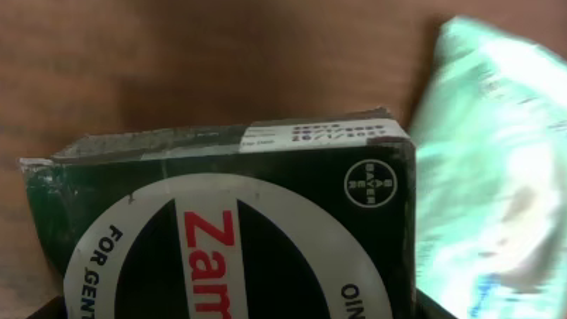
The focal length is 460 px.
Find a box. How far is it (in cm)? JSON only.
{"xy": [227, 232], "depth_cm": 7.5}
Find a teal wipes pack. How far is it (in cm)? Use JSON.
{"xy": [529, 137], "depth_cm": 14.1}
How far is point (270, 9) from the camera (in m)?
0.16
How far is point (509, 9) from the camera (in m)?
0.19
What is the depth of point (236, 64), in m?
0.15
